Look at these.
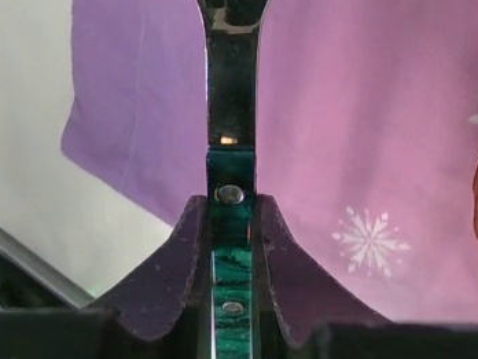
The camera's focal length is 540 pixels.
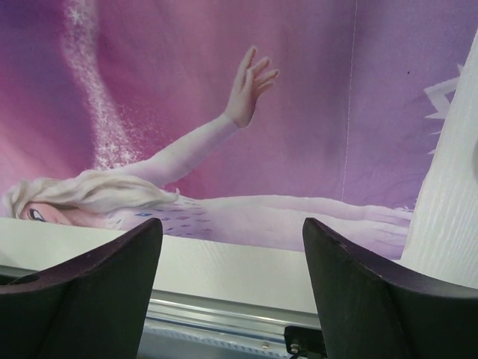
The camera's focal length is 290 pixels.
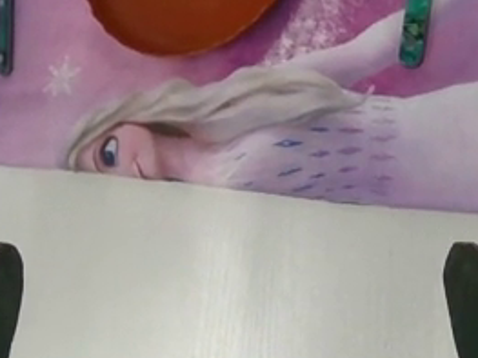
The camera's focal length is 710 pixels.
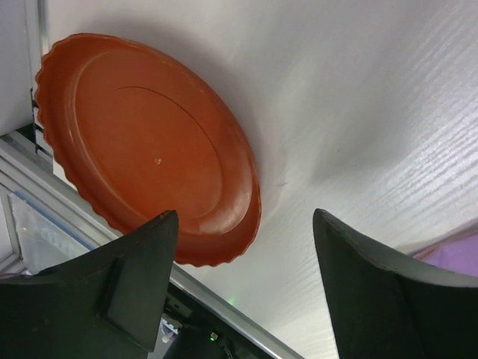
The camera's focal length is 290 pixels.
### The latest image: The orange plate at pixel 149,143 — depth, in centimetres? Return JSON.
{"result_cm": 19.7}

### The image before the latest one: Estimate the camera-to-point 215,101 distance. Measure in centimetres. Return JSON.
{"result_cm": 43.1}

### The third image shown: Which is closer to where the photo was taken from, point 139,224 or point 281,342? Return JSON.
{"result": "point 281,342"}

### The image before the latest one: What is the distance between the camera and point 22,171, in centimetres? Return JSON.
{"result_cm": 51.1}

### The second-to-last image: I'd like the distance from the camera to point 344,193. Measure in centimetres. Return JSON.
{"result_cm": 38.1}

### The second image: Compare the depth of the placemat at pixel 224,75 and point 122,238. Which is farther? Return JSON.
{"result": "placemat at pixel 224,75"}

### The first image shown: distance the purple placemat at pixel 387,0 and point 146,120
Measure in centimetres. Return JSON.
{"result_cm": 14.7}

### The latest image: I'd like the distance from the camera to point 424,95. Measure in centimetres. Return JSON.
{"result_cm": 11.3}

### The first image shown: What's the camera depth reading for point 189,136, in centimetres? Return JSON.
{"result_cm": 26.7}

